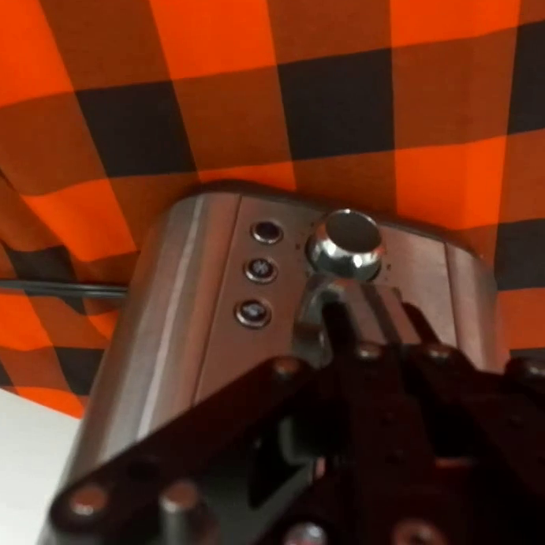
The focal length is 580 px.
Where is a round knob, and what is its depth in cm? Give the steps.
Pixel: (347, 246)
Opposite edges: (313, 237), (381, 250)
Apparent size = sqrt((381 - 313)^2 + (250 - 237)^2) = 69 px
Physical size: about 2.2 cm
Distance = focal length * physical size / apparent size = 580 * 2.2 / 69 = 18.5 cm
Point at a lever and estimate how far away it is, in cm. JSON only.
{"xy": [311, 311], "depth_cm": 17.8}
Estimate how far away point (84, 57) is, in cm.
20.8
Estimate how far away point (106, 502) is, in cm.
8.4
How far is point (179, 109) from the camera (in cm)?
21.6
